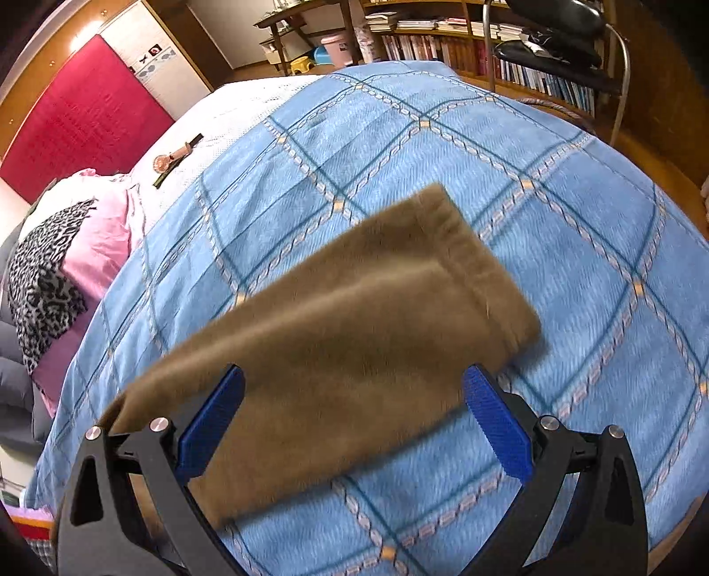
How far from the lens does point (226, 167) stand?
303mm

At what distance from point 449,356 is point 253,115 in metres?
1.113

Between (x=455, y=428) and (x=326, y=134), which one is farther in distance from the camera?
(x=326, y=134)

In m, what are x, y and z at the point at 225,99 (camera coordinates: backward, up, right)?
(-1.217, 1.150, -0.762)

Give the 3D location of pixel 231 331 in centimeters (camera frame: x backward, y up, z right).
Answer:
(-21.2, -3.5, -10.1)

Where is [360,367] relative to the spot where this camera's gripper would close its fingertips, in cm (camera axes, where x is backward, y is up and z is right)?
(-3.7, -1.2, 0.4)

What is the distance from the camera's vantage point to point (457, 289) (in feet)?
0.521

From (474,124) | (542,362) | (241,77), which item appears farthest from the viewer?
(241,77)

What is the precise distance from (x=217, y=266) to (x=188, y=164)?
962mm

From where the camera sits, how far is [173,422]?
6.7 centimetres

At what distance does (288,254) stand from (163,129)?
3.142 m

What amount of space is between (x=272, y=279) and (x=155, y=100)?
3.238 meters

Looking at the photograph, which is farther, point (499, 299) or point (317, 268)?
point (317, 268)

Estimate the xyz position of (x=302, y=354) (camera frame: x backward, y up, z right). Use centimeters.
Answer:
(-17.9, -4.3, -3.3)

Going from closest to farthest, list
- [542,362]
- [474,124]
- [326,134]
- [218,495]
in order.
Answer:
1. [542,362]
2. [218,495]
3. [474,124]
4. [326,134]

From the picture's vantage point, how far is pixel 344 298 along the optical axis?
0.179 metres

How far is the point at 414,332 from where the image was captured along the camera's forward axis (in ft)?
0.514

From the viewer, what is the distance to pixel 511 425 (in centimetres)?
6.8

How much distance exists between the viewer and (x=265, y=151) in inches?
11.29

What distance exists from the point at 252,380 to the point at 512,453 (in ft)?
0.577

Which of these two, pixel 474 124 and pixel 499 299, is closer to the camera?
pixel 499 299

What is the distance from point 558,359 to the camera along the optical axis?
0.426ft

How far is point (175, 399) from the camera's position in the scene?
198mm

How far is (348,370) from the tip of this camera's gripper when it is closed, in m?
0.042

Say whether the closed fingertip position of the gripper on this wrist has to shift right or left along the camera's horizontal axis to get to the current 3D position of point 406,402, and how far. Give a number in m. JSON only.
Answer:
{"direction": "right", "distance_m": 0.031}

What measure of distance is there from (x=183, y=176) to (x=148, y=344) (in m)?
0.880

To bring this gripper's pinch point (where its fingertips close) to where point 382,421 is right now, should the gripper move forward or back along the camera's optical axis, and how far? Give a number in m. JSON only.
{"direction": "forward", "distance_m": 0.022}
